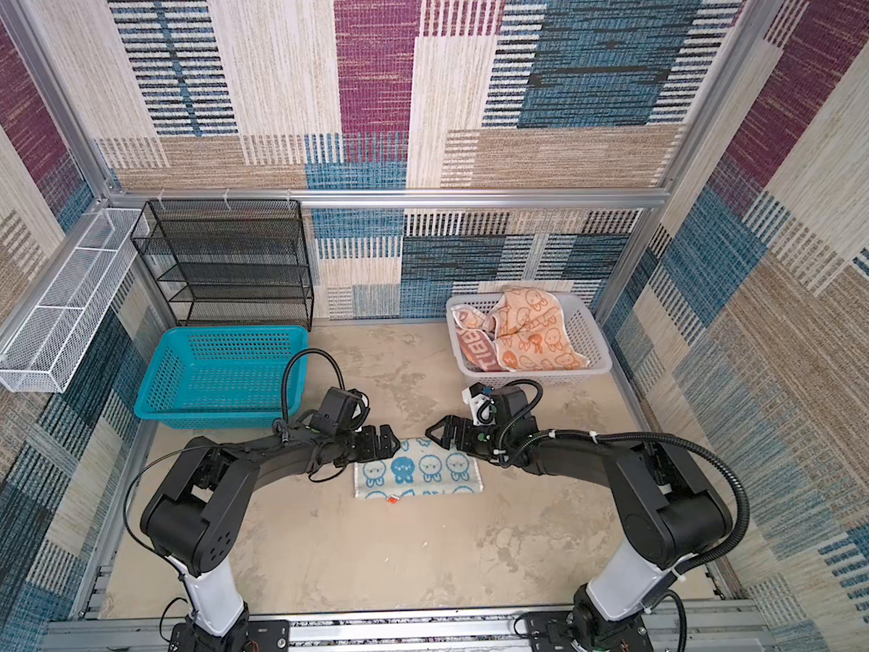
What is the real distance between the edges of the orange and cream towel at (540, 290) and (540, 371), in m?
0.211
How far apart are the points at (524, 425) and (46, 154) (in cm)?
97.6
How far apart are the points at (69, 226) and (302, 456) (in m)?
0.654
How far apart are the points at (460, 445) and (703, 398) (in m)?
0.504
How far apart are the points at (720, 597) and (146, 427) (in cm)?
124.6
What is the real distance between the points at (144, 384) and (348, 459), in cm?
49.4
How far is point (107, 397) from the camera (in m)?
0.959
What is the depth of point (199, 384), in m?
1.106
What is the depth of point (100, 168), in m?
0.900
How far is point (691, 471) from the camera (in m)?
0.505
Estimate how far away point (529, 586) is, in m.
0.809
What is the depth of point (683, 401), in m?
0.950
